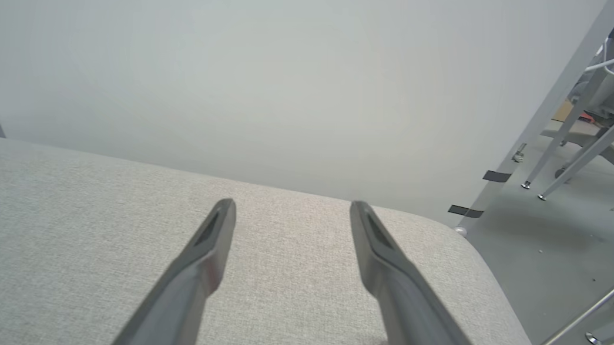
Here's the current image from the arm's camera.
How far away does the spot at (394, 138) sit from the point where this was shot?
Roughly 54.3 cm.

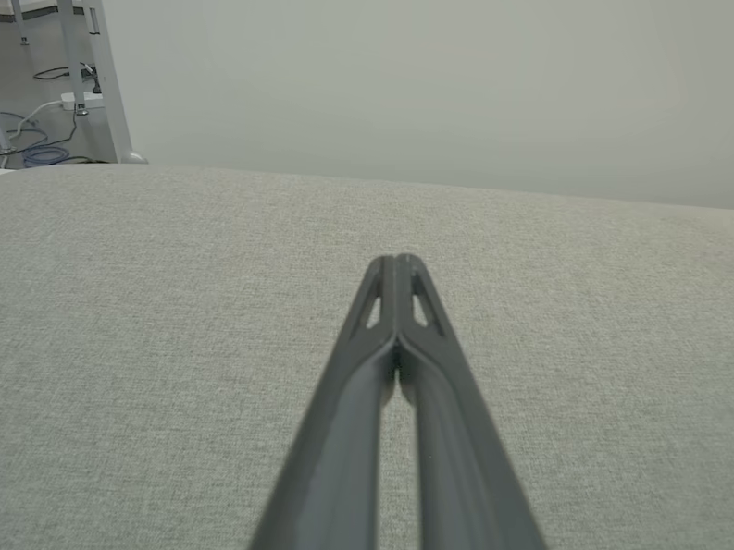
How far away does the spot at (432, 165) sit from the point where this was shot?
Roughly 68.8 cm.

